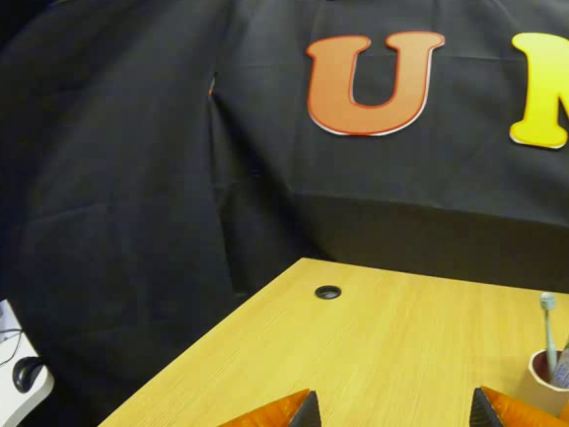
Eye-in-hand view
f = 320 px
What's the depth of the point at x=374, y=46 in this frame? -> 22.3 inches
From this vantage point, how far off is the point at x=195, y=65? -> 25.6 inches
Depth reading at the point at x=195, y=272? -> 27.8 inches
